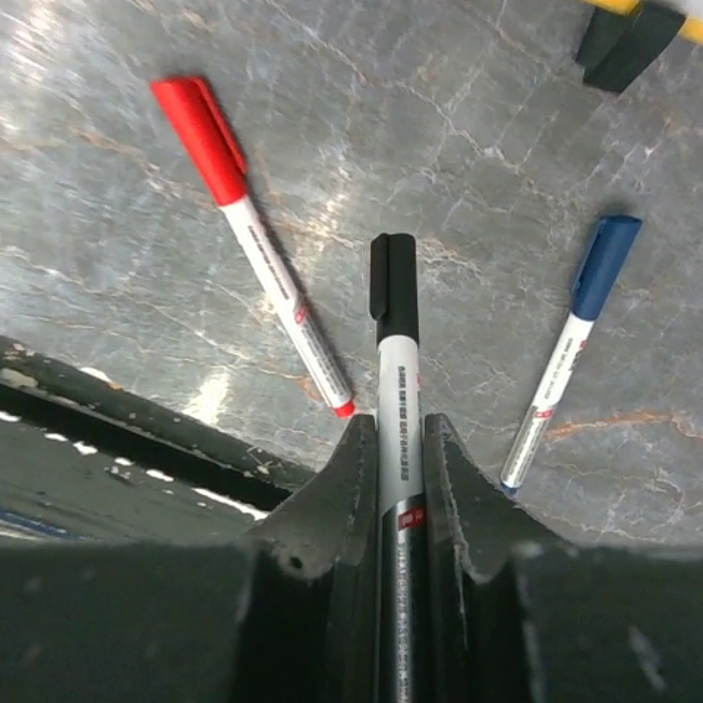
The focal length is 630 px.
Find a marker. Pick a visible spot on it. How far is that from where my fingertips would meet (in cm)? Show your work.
Where the fingertips would meet: at (406, 427), depth ≈ 14.9 cm
Marker: at (183, 95), depth ≈ 18.8 cm
Forward = object depth - fingertip depth = 18.8 - 14.9 = 3.9 cm
Right of the fingertips ≈ -6.7 cm
Down from the fingertips ≈ -9.4 cm
Total distance = sqrt(forward^2 + right^2 + down^2) = sqrt(3.9^2 + (-6.7)^2 + (-9.4)^2) = 12.2 cm
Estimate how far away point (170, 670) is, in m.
0.029
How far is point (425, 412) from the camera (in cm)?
27.6
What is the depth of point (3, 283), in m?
0.227
